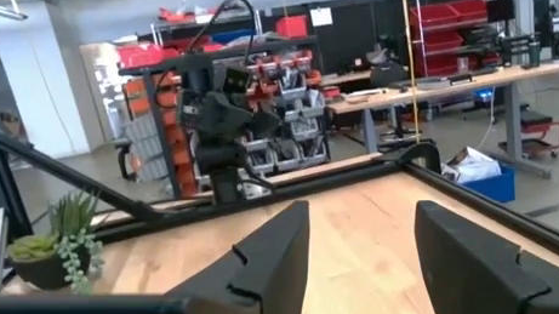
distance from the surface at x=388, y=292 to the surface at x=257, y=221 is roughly 0.323 m
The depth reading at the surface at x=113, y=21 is 4.857 m.
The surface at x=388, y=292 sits 0.423 m from the camera.
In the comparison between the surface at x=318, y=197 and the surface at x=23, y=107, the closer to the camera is the surface at x=318, y=197.
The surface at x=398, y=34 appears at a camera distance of 4.087 m.
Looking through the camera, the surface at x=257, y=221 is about 0.703 m away.
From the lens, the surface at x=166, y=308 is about 0.036 m away.
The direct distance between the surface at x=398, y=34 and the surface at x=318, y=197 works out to 3.812 m.
